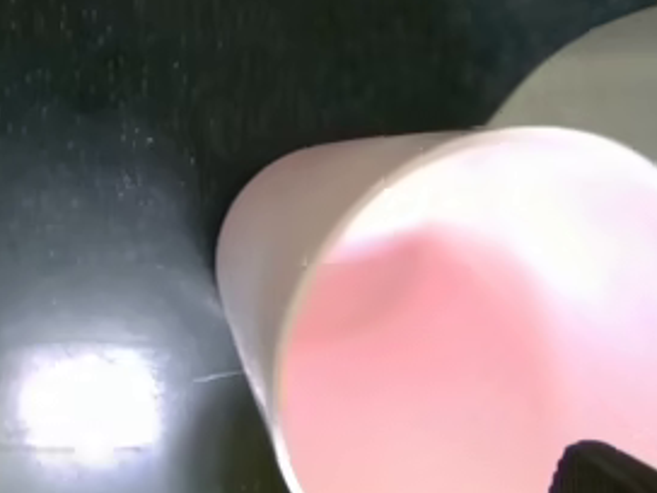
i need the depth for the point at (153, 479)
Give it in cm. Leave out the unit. 19.8
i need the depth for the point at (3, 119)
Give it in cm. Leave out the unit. 16.9
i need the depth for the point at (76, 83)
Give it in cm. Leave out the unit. 17.5
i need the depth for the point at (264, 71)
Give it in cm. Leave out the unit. 19.3
